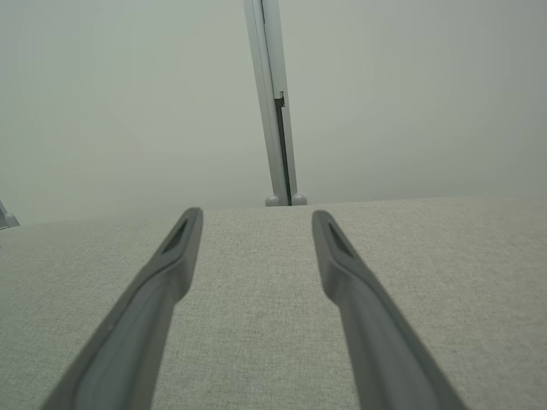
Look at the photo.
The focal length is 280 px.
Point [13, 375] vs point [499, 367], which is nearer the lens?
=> Point [499, 367]
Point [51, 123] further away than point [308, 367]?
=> Yes
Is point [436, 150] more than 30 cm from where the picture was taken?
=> Yes
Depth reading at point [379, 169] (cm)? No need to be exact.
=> 67 cm
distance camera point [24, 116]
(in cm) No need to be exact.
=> 73 cm
